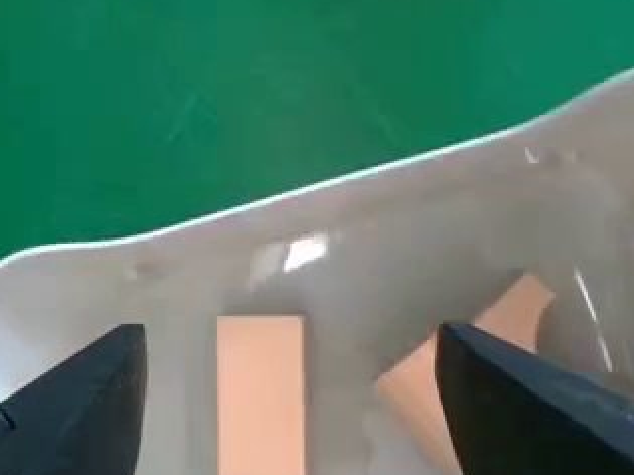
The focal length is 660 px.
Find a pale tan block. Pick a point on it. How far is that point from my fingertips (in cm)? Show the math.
Where the fingertips would meet: pixel (310, 360), depth ≈ 10.9 cm
Pale tan block: pixel (260, 341), depth ≈ 21.8 cm
Forward = object depth - fingertip depth = 21.8 - 10.9 = 10.9 cm
Right of the fingertips ≈ -0.6 cm
Down from the fingertips ≈ 1.2 cm
Total distance = √(forward² + right² + down²) = √(10.9² + (-0.6)² + 1.2²) = 11.0 cm
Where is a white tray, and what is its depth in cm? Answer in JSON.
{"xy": [614, 194], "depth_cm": 20.4}
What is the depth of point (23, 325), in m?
0.189
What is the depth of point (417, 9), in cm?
22.6
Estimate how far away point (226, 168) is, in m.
0.241
